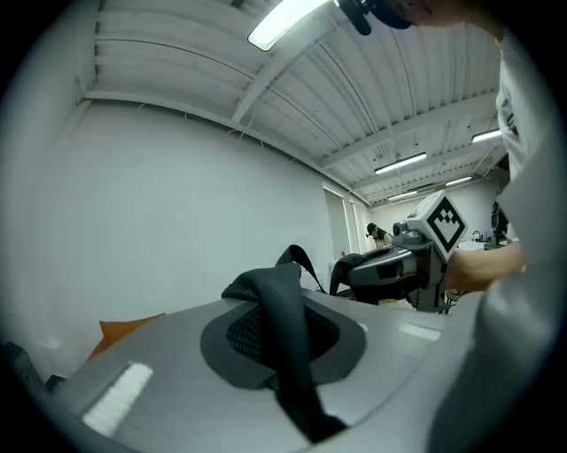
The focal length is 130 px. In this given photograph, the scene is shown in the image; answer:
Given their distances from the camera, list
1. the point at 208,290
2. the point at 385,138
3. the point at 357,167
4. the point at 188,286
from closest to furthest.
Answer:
the point at 188,286
the point at 208,290
the point at 385,138
the point at 357,167

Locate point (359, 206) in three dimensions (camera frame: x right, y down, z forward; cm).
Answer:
(296.0, -69.8, 474.7)

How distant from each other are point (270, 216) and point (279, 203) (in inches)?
10.61

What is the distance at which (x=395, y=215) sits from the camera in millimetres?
4423

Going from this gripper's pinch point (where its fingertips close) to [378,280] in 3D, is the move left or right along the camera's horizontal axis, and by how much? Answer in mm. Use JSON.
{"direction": "right", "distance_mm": 115}

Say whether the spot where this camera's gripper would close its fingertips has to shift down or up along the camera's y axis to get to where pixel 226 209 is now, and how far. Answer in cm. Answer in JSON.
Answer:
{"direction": "up", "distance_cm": 21.7}

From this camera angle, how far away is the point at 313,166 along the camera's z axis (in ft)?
8.35

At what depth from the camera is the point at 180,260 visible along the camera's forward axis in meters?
0.97

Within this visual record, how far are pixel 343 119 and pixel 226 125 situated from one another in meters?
1.69

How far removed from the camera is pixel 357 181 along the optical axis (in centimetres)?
379.3

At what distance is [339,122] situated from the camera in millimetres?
1698

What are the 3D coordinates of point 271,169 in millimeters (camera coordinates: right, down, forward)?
(-169, -837, 1935)

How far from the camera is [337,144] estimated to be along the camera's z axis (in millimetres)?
2195

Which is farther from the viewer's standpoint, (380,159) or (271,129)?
(380,159)

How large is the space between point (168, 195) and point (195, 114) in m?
1.03

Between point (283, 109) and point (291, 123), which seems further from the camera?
point (291, 123)

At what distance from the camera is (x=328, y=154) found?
97.91 inches

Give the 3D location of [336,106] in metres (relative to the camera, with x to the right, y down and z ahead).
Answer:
(0.739, -1.637, 1.418)

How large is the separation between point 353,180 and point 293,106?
3025 millimetres

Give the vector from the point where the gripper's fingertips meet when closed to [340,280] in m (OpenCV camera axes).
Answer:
(0.073, 0.025, 0.062)

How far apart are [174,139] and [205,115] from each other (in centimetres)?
46.1

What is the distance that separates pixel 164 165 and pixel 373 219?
638.5 centimetres

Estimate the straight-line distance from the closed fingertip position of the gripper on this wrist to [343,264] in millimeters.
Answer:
98

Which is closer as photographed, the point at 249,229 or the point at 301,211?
the point at 249,229

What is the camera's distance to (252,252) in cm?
146.1

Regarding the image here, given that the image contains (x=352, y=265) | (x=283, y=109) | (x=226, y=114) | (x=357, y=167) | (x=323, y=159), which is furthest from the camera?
(x=357, y=167)

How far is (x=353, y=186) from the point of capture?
3.89 meters
